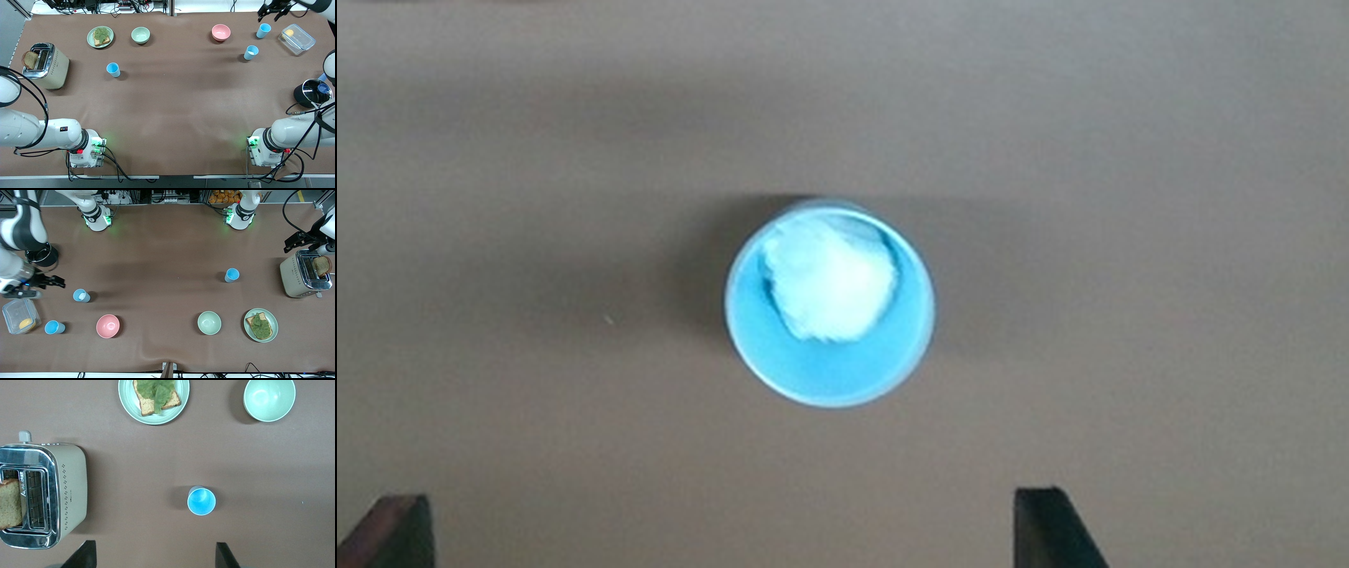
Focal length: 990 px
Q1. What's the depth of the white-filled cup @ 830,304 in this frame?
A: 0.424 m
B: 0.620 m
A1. A

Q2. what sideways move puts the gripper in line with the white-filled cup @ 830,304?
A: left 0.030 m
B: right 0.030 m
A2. B

